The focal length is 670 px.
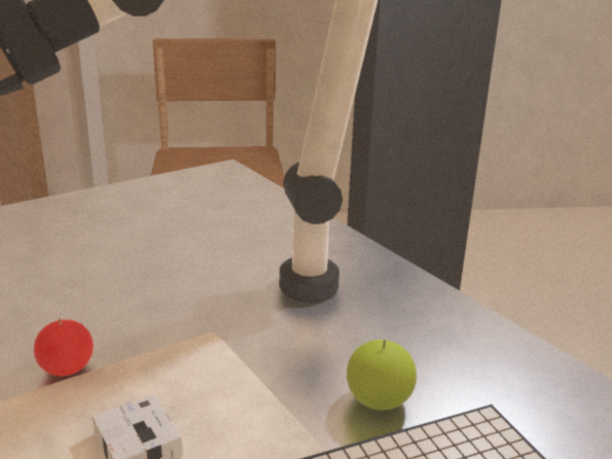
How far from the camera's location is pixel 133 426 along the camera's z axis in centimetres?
72.5

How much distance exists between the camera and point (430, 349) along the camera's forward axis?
91.4 centimetres

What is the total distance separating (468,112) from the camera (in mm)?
1976

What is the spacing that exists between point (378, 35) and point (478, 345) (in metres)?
0.982

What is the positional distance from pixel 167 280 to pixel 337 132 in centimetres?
36.3

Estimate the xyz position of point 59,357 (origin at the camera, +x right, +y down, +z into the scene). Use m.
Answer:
(-0.295, 0.153, 0.804)

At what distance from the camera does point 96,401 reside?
79.7cm

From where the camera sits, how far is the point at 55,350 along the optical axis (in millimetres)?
803

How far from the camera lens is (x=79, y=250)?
44.85 inches

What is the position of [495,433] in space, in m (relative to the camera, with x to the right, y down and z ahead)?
(0.209, 0.225, 0.751)

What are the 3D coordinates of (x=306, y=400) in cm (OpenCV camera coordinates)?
(0.0, 20.5, 81.1)

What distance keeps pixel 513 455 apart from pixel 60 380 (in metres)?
0.537

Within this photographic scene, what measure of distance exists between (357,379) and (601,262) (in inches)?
88.78

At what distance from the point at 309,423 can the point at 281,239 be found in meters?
0.473

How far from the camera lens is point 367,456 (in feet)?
2.339

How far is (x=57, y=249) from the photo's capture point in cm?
114.0

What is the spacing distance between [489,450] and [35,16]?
2.361 feet

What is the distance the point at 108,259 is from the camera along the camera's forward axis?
111.3 centimetres
